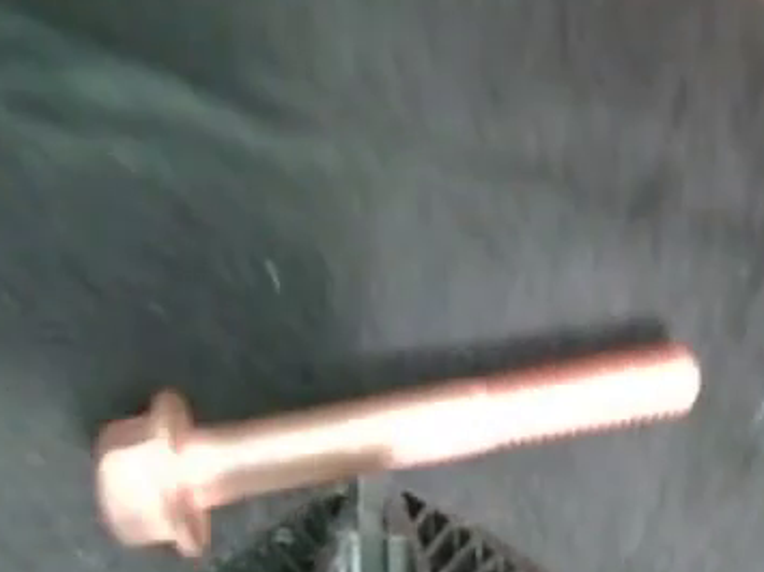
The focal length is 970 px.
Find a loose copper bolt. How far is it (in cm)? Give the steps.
Pixel: (390, 431)
Opposite edges: (96, 497), (614, 350)
Apparent size = sqrt((614 - 96)^2 + (497 - 350)^2) = 538 px
Real size ≈ 7.5 cm
Depth = focal length * real size / apparent size = 970 * 7.5 / 538 = 13.5 cm
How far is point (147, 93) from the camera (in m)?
0.125
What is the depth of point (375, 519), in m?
0.121
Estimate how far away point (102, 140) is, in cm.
12.7
